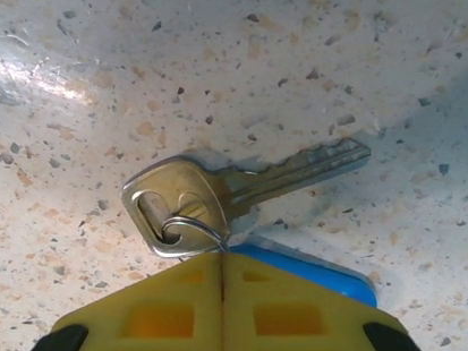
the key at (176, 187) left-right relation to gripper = left
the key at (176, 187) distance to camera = 4 inches
